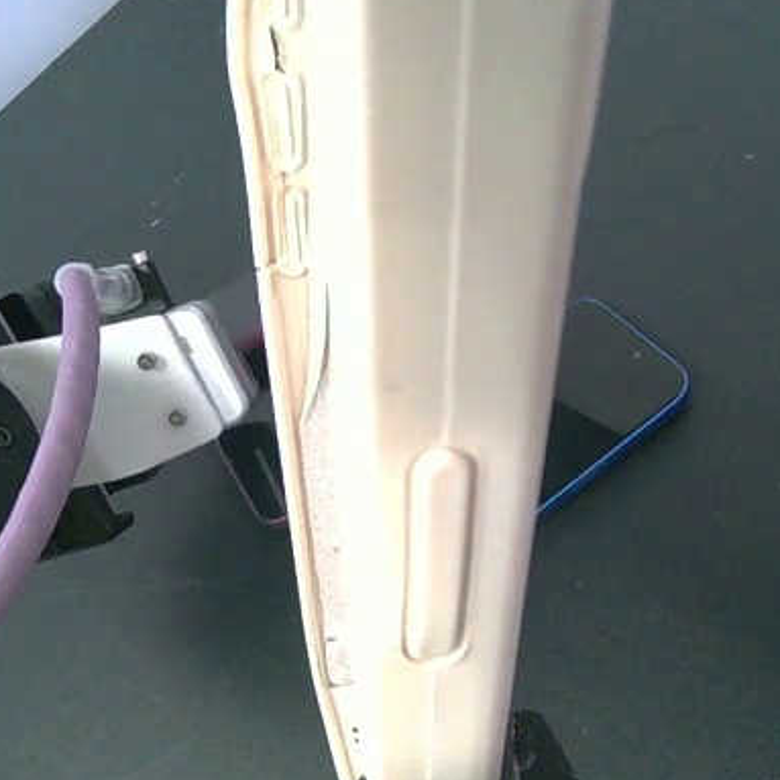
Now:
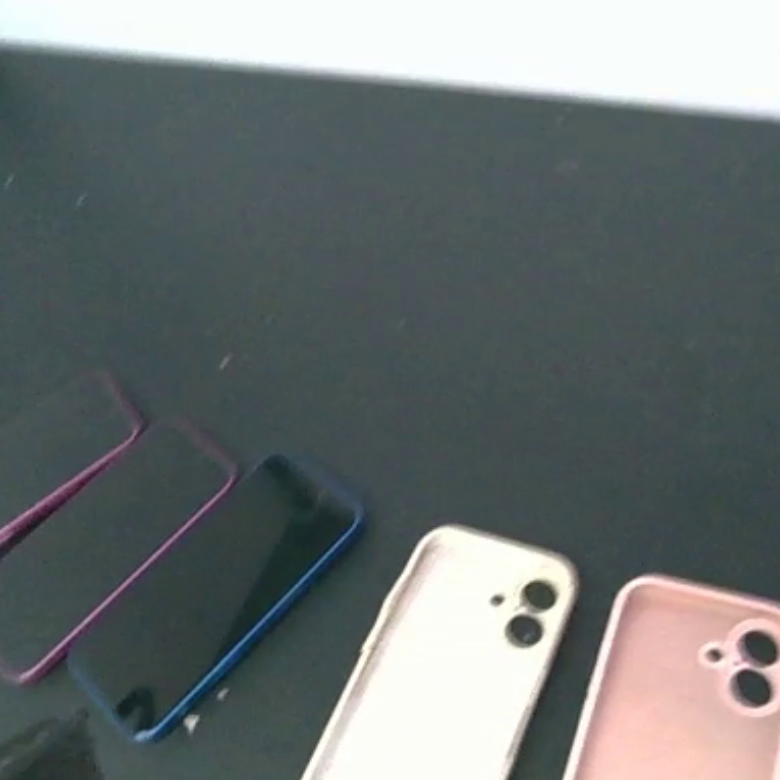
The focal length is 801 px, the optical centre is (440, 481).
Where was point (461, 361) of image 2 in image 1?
out of view
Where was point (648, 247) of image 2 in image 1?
out of view
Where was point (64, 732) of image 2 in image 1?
on the gripper
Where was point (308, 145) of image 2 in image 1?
out of view
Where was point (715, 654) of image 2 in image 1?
out of view
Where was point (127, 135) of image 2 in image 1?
out of view
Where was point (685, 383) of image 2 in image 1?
out of view
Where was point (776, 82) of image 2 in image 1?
out of view
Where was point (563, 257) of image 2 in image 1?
out of view
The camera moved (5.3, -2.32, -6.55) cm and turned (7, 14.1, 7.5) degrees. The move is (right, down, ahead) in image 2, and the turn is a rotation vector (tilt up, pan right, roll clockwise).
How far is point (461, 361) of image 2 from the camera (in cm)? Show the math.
In image 1: out of view, so can't triangulate
Depth ~ 44.1 cm
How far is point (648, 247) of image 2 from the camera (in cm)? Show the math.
In image 1: out of view, so can't triangulate
Depth ~ 46.2 cm
